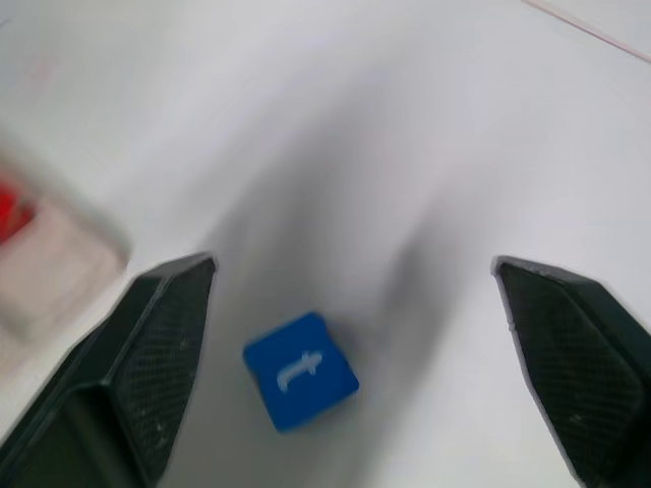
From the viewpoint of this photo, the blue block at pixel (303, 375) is 0.13 metres away.
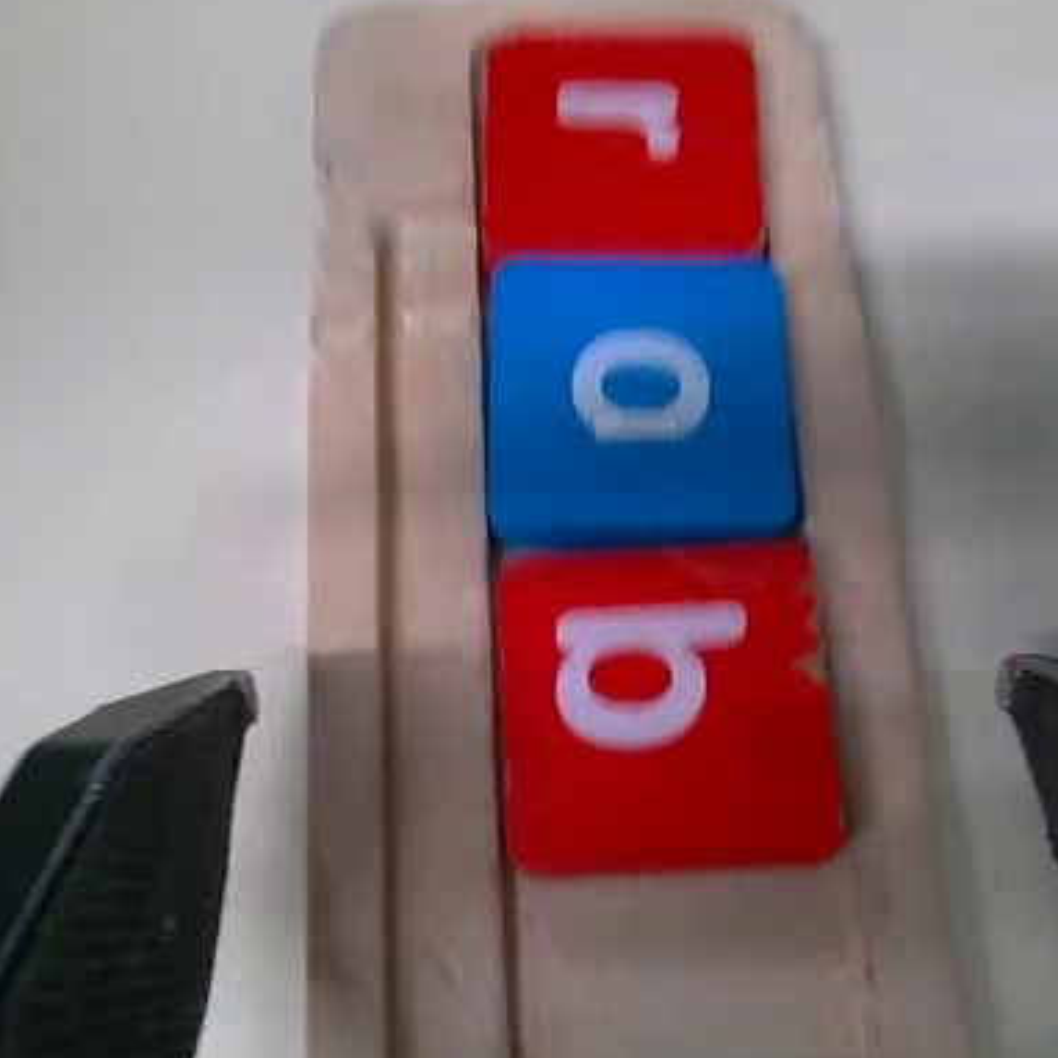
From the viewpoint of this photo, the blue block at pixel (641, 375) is 0.11 metres away.
